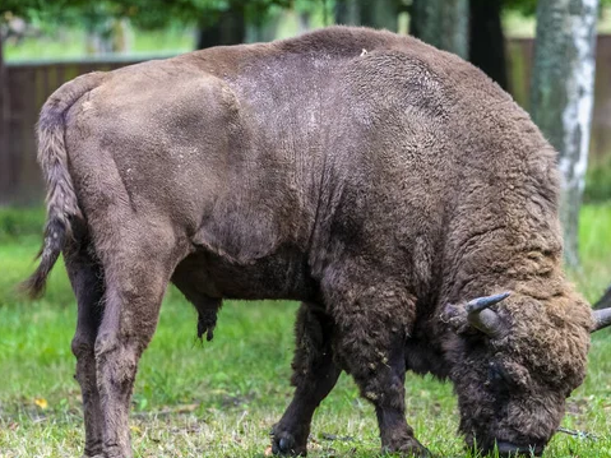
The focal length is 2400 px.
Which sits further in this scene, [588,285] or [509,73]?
[509,73]

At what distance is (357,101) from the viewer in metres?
13.0

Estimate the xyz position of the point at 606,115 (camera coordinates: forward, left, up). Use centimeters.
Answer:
(4566, -573, 216)

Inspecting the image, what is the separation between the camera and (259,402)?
16472 mm

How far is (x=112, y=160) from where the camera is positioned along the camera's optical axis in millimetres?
11815

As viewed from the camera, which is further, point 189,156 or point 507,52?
point 507,52

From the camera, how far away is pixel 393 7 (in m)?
34.3

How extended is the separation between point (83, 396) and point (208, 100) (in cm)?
164

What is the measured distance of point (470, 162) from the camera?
12968 millimetres

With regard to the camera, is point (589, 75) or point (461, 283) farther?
point (589, 75)

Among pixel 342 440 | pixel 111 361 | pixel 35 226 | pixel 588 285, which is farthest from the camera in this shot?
pixel 35 226

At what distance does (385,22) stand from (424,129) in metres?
21.1

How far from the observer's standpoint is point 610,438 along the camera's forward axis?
13334 mm

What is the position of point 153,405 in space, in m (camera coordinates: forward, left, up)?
(16.39, 1.03, -1.20)

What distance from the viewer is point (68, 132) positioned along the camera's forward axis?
12.0 meters

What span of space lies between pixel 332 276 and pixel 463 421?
1.06m

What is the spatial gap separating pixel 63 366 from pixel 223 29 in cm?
2207

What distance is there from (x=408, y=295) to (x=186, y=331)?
9.00 metres

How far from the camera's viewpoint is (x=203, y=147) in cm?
1215

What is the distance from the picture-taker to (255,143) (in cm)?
1256

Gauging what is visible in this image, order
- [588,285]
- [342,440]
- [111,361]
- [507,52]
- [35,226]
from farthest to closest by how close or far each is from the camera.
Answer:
[35,226] > [507,52] > [588,285] > [342,440] > [111,361]

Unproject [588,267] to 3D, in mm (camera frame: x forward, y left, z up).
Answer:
(27046, -3192, -431)

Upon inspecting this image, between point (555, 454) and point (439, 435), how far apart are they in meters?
1.50
